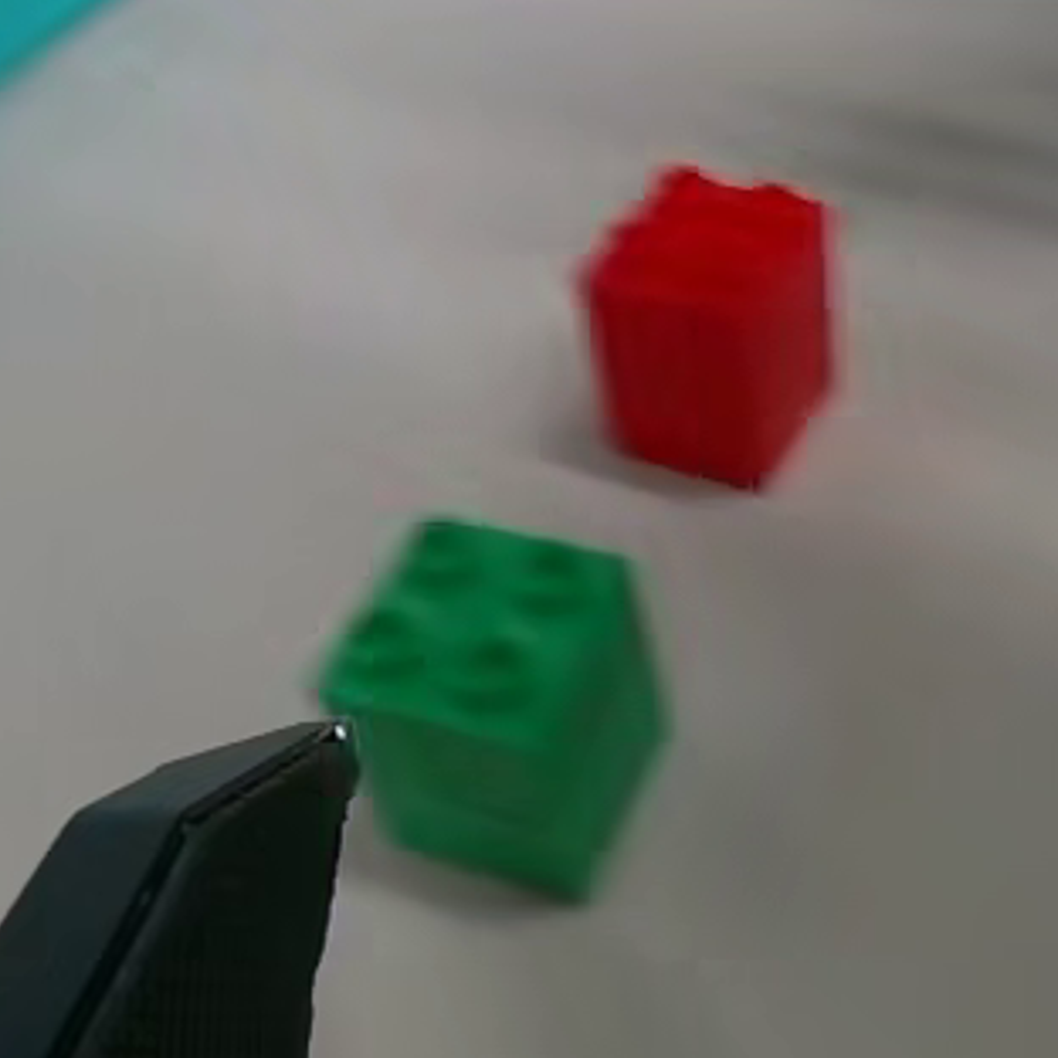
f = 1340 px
Which horizontal direction in the frame leads the green cube at (x=500, y=686) to the red cube at (x=710, y=323)? Answer in JSON. Answer: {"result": "right"}
Should the red cube at (x=710, y=323) go down or up in the frame in order to reach the green cube at (x=500, y=686)? Answer in JSON. Answer: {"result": "down"}
Estimate the width of the green cube at (x=500, y=686): is it below 3 cm? Answer in JSON. Answer: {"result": false}
From this view, does the red cube at (x=710, y=323) appear narrower than 2 cm? Answer in JSON. Answer: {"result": false}
